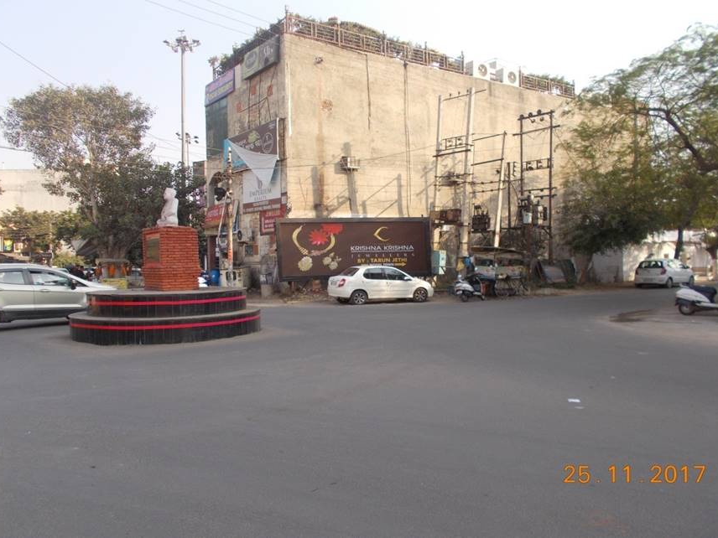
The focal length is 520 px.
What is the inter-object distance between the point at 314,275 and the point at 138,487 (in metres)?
19.7

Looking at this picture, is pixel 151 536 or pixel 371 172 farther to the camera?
pixel 371 172

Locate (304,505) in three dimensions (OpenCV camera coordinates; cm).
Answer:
(-36, 155, 336)

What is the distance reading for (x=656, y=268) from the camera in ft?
92.6

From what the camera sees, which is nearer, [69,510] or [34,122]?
[69,510]

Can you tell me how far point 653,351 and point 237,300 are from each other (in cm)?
804

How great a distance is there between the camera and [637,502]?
3.46 metres

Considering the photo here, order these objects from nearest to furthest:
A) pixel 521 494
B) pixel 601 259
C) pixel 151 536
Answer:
pixel 151 536 < pixel 521 494 < pixel 601 259

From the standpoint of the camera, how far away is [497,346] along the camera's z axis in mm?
9388

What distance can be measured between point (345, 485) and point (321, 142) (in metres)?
22.8

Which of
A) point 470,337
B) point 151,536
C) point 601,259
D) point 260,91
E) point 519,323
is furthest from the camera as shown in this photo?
point 601,259

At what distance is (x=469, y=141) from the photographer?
2586cm

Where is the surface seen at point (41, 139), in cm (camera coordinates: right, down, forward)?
(-1791, -731, 2893)

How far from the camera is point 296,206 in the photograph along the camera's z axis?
80.3ft

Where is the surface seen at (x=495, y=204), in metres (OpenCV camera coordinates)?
(8.70, -4.10, 32.98)

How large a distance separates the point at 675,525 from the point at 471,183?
2484cm

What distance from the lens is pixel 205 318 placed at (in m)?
10.1

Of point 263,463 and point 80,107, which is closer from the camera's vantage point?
point 263,463

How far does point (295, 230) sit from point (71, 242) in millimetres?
30255

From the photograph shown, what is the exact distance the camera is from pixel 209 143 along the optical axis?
3040 centimetres

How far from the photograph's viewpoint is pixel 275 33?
83.1ft

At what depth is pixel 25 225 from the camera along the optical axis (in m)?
43.3

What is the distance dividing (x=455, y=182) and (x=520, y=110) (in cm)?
930
